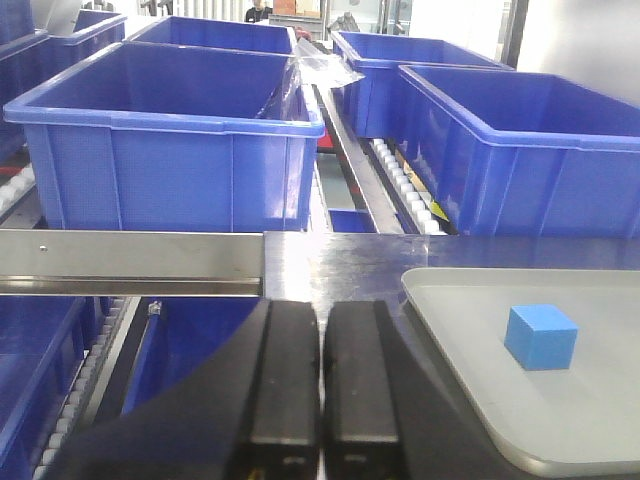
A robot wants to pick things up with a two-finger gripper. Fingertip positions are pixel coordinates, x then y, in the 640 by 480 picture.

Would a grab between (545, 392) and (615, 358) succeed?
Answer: No

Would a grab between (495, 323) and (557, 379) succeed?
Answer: Yes

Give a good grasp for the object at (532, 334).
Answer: [[495, 322], [589, 377]]

